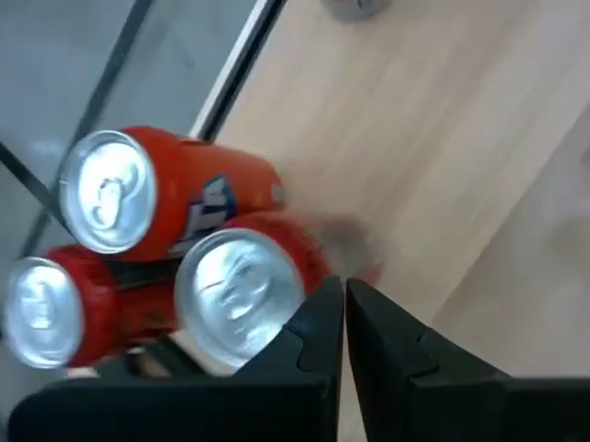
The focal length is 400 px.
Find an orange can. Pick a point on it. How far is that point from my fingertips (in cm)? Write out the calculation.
Where the fingertips would meet: pixel (344, 294), depth ~ 11.0 cm
Orange can: pixel (154, 184), depth ~ 16.5 cm
Ahead = object depth - fingertip depth = 16.5 - 11.0 = 5.5 cm
Right of the fingertips ~ -7.4 cm
Down from the fingertips ~ -3.6 cm
Straight-line distance = sqrt(ahead**2 + right**2 + down**2) = sqrt(5.5**2 + (-7.4)**2 + (-3.6)**2) = 9.9 cm
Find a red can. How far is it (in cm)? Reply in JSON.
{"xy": [89, 307], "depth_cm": 18.4}
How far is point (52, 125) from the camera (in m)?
1.61
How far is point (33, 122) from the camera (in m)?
1.64
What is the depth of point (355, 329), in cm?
8.7
